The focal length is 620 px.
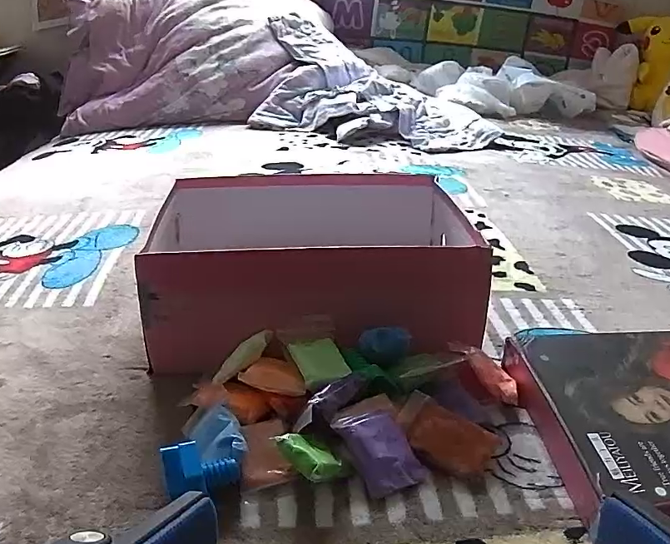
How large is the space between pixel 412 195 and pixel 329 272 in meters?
0.225

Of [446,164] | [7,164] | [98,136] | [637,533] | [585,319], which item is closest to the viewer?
[637,533]

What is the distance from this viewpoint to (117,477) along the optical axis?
0.383 metres

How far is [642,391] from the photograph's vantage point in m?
0.437

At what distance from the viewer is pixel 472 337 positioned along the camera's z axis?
50.1cm

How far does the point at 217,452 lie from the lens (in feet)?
1.269

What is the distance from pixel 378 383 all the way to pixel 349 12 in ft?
5.553

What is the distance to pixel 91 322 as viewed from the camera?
1.870ft

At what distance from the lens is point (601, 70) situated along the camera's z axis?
1.873m

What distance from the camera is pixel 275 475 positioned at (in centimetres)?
38.3

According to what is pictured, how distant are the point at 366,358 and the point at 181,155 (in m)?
0.801

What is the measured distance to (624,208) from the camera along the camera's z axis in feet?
3.090

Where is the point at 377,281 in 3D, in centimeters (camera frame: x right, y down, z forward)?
(3.2, 0.7, 47.1)

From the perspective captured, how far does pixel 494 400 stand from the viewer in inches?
18.24

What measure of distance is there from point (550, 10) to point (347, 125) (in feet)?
3.576

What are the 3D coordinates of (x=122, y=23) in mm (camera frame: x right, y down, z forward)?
(-545, -635, 1430)

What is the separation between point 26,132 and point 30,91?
12.4 cm

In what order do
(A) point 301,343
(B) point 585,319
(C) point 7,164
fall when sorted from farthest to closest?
(C) point 7,164 → (B) point 585,319 → (A) point 301,343

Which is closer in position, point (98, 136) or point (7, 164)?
point (98, 136)

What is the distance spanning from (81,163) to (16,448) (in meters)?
0.837

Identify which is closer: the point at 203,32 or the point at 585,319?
the point at 585,319

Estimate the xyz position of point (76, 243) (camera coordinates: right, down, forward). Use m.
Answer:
(-0.329, -0.043, 0.747)
